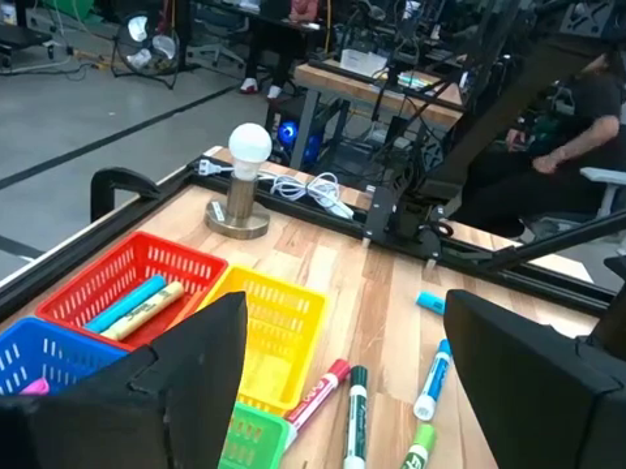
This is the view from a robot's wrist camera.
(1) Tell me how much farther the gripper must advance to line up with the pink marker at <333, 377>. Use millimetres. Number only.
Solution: 248
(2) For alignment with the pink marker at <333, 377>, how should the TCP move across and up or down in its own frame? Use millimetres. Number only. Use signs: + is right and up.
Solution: 10, -215
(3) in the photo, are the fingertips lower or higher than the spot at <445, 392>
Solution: higher
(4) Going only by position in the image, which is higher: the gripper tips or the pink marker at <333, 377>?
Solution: the gripper tips
